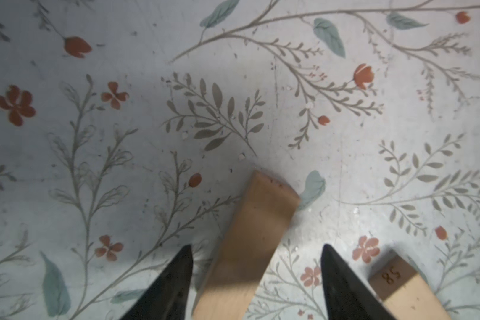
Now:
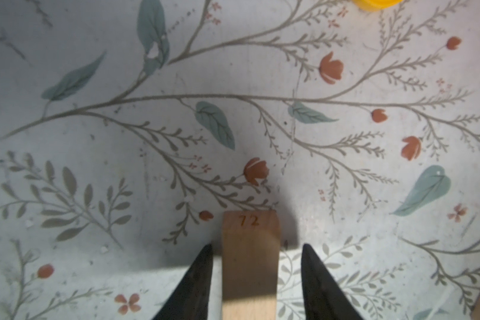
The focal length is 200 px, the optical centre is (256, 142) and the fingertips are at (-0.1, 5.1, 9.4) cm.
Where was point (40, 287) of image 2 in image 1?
[190, 196]
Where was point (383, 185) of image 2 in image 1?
[473, 82]
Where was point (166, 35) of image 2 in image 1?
out of view
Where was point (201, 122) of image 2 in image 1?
[318, 36]
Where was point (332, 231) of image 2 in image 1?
[432, 130]
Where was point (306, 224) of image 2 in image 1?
[409, 124]
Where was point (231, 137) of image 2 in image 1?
[342, 47]
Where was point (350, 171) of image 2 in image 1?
[443, 70]
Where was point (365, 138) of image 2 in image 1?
[452, 38]
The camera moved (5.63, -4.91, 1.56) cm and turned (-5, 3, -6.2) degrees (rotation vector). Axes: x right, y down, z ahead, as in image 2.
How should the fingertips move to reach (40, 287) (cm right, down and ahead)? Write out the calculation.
Match in image 1: (190, 196)
Lens distortion: small
Without the rotation = (190, 196) rotated by (5, -3, 6.2) degrees = (175, 171)
Disparity in x = 175 - 40 = 135 px
Pixels from centre = 175 - 256 = -81 px
Depth = (focal length · move right - pixels from centre · move ahead) / disparity = (200 · 5.63 - (-81) · 1.56) / 135 = (1126 - (-126.36)) / 135 = 1252.36 / 135 = 9.3 cm
Right of the camera ≈ -10.1 cm
Down from the camera ≈ 6.3 cm
Offset = (right, down, depth) - fingertips = (-10.1, 6.3, 9.3) - (-0.1, 5.1, 9.4) = (-10.0, 1.2, -0.1) cm
Is that point where the fingertips would close? no
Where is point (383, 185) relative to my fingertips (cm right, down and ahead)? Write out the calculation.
Match in image 1: (473, 82)
Lens distortion: small
Without the rotation = (473, 82) rotated by (5, -3, 6.2) degrees = (462, 89)
Disparity in y = 89 - 185 = -96 px
Pixels from centre = 89 - 142 = -53 px
Depth = (focal length · move down - pixels from centre · move ahead) / disparity = (200 · (-4.91) - (-53) · 1.56) / (-96) = (-982 - (-82.68)) / (-96) = -899.32 / (-96) = 9.4 cm
Right of the camera = (x - centre x) · depth / focal length = (383 - 256) · 9.4 / 200 = 6.0 cm
Down from the camera = (y - centre y) · depth / focal length = (185 - 142) · 9.4 / 200 = 2.0 cm
Offset = (right, down, depth) - fingertips = (6.0, 2.0, 9.4) - (-0.1, 5.1, 9.4) = (6.1, -3.1, 0.0) cm
Is that point where the fingertips would close? no
